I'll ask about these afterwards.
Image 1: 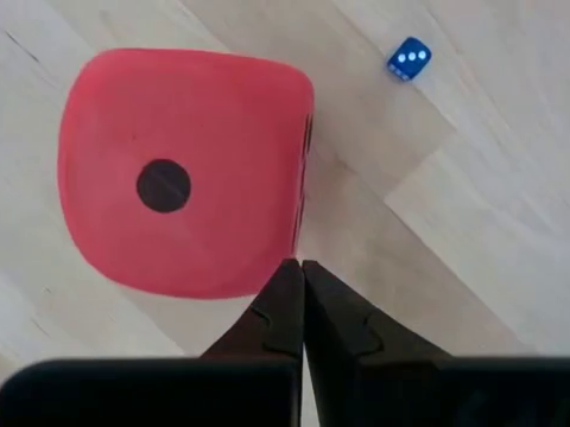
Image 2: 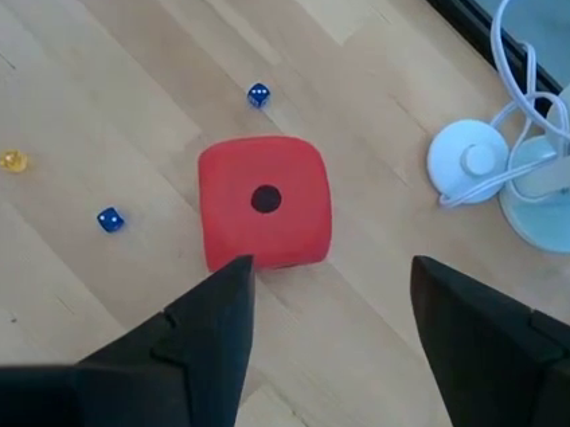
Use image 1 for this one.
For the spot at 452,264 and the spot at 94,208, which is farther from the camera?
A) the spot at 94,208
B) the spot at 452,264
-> B)
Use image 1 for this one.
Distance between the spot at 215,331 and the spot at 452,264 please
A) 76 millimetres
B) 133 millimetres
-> B)
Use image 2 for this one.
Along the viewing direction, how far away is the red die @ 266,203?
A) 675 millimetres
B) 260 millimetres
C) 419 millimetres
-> B)
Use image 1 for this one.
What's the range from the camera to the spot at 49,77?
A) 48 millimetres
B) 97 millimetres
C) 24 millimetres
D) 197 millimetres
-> D)
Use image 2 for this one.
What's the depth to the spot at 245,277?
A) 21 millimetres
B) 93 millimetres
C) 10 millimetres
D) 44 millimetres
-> B)
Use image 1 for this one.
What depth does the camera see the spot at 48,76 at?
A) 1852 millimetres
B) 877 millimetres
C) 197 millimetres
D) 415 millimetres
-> C)
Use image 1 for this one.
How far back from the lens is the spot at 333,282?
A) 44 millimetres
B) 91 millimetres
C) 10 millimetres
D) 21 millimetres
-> B)
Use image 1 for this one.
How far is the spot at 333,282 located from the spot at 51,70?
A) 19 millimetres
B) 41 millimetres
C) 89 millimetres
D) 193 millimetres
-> D)
